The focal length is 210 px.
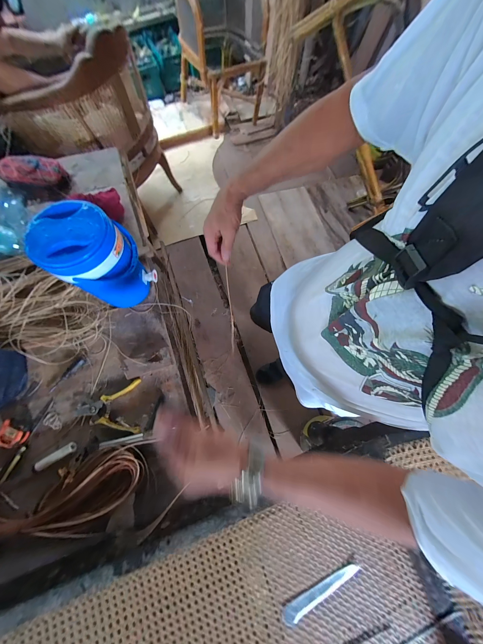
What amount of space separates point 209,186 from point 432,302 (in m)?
1.760

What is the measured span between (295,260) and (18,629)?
156.9cm

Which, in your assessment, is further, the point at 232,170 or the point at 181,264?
the point at 232,170

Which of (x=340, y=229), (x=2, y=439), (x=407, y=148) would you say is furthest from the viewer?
(x=340, y=229)

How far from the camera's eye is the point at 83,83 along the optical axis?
79.6 cm

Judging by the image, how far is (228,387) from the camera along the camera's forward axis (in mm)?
1231

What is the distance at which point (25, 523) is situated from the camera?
1.592 ft

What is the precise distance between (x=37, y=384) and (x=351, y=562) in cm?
87.9

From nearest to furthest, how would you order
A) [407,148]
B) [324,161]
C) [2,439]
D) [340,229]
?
[407,148], [324,161], [2,439], [340,229]

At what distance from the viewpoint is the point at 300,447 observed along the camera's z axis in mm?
1160

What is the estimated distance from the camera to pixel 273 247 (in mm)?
1457

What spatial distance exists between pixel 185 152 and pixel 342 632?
2.347 metres

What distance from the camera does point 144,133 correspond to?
1.108m

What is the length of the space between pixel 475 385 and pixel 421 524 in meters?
0.218

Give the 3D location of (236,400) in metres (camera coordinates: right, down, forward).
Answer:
(-0.027, 0.442, 1.213)

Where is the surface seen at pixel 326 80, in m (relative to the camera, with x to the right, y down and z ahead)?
(0.736, -2.087, 1.848)

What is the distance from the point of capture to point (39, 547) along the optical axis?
0.510 m

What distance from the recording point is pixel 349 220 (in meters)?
1.559

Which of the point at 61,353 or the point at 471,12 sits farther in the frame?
the point at 61,353

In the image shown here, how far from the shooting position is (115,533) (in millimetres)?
503

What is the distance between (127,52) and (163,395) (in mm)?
1359

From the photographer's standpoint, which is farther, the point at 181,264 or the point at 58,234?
the point at 181,264

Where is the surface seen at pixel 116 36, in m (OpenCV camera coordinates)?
(-0.491, -1.117, 0.838)
